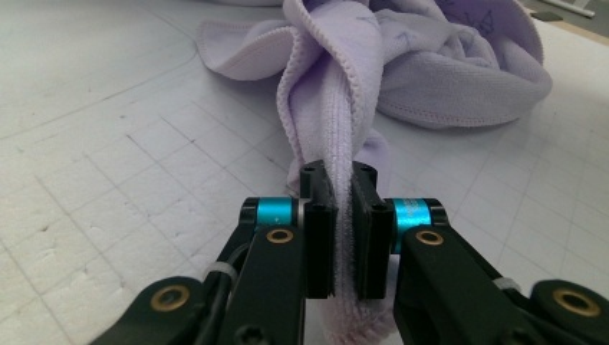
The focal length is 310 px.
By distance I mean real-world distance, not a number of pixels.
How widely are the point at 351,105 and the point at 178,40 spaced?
0.163 m

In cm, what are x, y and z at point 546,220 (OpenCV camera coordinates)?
(12.1, 2.4, 15.5)

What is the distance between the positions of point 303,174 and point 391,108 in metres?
0.113

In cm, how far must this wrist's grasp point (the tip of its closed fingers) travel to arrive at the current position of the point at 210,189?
5.7

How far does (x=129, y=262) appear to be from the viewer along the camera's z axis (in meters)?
0.113

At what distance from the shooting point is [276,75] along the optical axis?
20.1 centimetres

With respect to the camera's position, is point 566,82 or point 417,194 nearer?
point 417,194

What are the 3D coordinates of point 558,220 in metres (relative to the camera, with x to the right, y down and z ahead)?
(0.128, 0.024, 0.156)

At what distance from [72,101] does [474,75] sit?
0.713 feet

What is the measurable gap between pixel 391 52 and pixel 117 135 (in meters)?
0.143

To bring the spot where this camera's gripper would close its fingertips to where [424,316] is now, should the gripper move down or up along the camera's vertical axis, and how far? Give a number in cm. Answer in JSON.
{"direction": "down", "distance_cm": 2.4}

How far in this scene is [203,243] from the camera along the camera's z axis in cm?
12.1

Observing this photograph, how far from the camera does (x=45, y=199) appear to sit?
0.124m

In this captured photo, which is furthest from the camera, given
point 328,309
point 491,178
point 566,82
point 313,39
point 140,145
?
point 566,82

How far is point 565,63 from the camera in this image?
0.283 metres

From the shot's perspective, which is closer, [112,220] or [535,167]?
[112,220]

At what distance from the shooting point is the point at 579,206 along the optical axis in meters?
0.165

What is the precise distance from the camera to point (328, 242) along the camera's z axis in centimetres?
7.9

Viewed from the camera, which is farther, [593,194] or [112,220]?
[593,194]

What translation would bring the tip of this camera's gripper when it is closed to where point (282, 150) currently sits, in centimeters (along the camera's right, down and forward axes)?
(-2.1, -1.9, 4.7)

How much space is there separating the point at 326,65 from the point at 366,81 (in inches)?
0.78

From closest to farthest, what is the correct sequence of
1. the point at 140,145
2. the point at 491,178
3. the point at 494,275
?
1. the point at 494,275
2. the point at 140,145
3. the point at 491,178

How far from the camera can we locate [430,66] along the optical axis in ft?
0.547

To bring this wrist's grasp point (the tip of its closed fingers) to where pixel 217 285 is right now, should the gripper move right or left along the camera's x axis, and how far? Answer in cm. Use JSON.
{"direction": "left", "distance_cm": 2.7}

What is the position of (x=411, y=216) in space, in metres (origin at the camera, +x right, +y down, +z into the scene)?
(0.028, 0.011, 0.081)

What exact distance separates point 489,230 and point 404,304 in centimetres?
9.6

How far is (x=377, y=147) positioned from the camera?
165 mm
